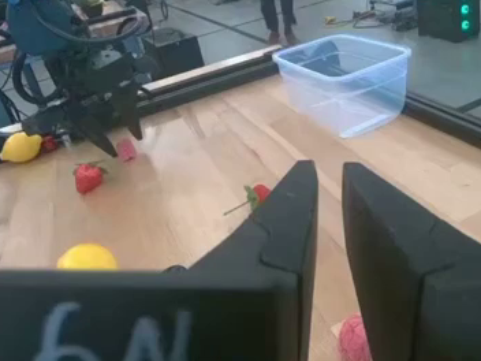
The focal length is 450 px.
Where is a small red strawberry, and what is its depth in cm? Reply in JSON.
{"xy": [88, 172], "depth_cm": 55.5}
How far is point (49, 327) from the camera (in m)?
0.03
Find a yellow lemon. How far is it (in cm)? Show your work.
Location: (88, 256)
Endpoints: (62, 255), (114, 257)
Size in pixels = √((114 - 62)² + (257 - 255)²) = 52 px
True size ≈ 4.2 cm
Depth = focal length · true size / size in pixels = 450 · 4.2 / 52 = 36.3 cm
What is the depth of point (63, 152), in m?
0.69
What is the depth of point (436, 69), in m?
2.94
